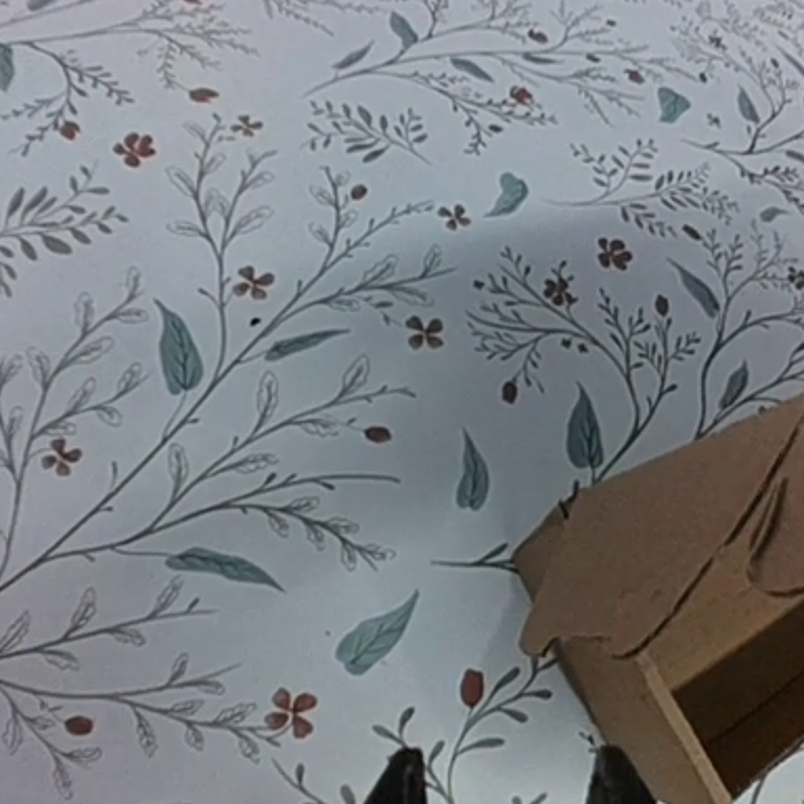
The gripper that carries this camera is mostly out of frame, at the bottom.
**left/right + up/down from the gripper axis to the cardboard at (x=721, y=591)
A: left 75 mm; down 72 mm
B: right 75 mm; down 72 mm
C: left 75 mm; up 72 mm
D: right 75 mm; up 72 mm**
B: right 75 mm; down 72 mm

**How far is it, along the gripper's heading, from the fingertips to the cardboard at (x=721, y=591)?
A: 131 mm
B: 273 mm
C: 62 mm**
A: 131 mm

